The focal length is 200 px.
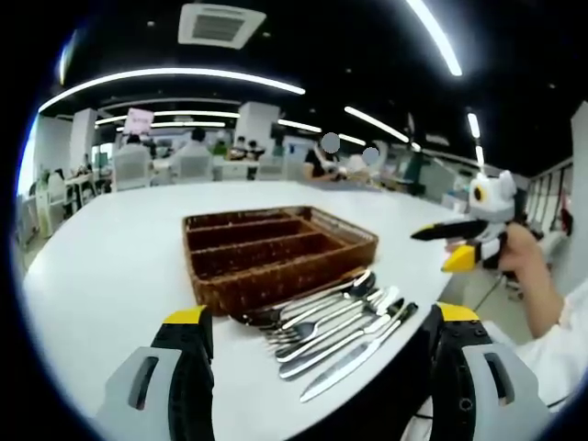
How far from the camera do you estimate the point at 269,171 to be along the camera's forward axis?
2842mm

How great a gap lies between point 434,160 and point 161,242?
4599 millimetres

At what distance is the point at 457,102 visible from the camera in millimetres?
2157

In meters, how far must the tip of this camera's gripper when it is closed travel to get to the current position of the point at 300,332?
0.105

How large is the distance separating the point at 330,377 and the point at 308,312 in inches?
3.81

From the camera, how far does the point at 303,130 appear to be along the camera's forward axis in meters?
3.883

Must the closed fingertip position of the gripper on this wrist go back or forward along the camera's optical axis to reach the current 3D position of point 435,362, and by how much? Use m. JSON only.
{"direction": "back", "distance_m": 0.072}

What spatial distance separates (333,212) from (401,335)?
1.725 feet

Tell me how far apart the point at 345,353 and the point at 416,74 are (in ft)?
11.368

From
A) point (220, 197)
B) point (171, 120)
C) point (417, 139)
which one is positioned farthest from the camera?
point (171, 120)

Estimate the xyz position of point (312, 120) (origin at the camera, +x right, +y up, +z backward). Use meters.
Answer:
(0.009, 2.315, -3.858)

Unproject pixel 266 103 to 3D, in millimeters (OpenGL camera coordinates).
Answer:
(-946, 2542, -3389)

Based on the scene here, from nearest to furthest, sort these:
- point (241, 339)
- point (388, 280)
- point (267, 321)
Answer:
point (241, 339), point (267, 321), point (388, 280)

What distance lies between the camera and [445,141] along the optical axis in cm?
324.4

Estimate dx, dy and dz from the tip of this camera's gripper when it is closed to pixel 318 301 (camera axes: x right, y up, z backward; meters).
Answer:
(0.011, -0.055, -0.133)

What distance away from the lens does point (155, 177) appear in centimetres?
175.2

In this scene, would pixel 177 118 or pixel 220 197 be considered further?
pixel 177 118

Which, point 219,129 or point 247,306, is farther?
point 219,129

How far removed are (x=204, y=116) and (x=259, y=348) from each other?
4510 mm

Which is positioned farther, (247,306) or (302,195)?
(302,195)

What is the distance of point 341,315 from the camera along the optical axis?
23.6 cm

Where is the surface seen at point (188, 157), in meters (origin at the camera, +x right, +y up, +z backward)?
(-1.391, 0.767, -1.770)

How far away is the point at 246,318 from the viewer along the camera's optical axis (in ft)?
0.674

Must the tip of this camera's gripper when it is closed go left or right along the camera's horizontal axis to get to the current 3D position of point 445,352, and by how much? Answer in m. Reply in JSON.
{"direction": "right", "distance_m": 0.056}

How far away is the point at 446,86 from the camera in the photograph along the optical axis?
6.334 ft

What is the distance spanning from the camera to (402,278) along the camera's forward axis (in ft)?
1.088

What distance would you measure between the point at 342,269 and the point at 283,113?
13.676 feet
